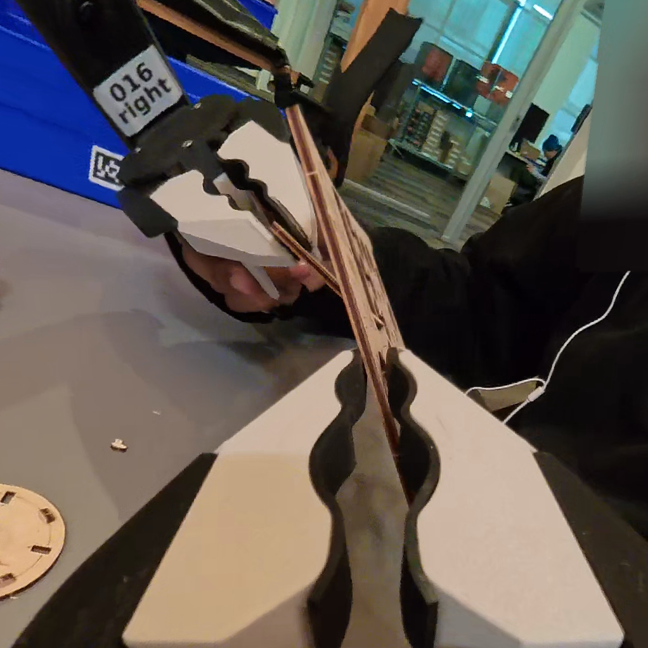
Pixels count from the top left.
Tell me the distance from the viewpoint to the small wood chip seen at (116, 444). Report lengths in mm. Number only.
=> 255
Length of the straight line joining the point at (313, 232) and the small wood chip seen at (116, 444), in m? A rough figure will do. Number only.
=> 0.14
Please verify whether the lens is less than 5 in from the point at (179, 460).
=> no
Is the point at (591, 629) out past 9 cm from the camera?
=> no
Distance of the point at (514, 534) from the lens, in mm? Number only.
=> 72
